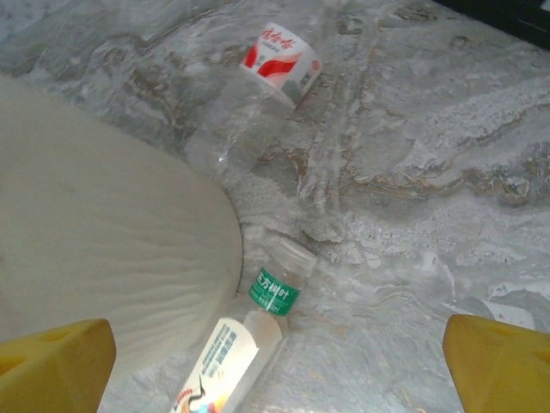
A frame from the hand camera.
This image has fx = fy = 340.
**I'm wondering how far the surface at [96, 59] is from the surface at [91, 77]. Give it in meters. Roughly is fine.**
0.03

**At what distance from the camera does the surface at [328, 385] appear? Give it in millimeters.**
302

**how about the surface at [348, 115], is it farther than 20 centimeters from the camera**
Yes

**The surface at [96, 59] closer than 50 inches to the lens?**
Yes

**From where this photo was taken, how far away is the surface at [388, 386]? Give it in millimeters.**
281

